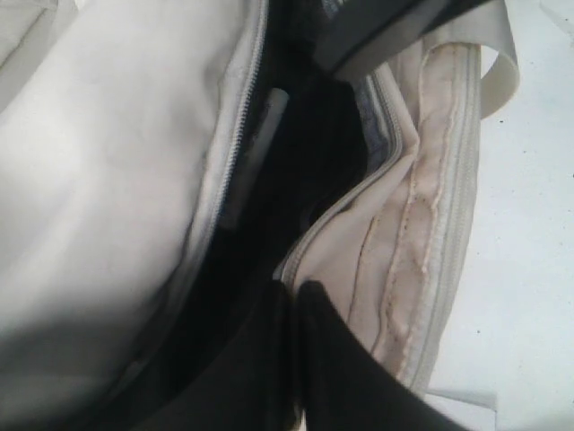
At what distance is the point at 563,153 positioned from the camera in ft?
0.935

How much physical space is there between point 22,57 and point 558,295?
0.356 meters

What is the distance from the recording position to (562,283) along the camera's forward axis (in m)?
0.250

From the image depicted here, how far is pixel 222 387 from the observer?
0.071m

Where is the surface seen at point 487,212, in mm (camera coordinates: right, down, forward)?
(122, 10, 268)

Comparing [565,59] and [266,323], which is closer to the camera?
[266,323]

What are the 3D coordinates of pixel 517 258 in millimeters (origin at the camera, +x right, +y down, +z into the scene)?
(133, 36, 257)

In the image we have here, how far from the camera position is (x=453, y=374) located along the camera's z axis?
23.0 cm

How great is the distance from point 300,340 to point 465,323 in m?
0.175

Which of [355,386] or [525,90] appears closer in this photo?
[355,386]

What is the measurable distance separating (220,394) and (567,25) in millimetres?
375

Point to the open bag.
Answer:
[108,180]

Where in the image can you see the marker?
(259,148)

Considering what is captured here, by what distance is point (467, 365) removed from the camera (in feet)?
0.763

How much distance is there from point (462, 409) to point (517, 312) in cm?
6.1

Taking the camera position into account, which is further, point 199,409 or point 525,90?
point 525,90

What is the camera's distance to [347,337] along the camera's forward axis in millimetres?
87

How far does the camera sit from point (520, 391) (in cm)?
22.8

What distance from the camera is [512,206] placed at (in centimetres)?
27.0
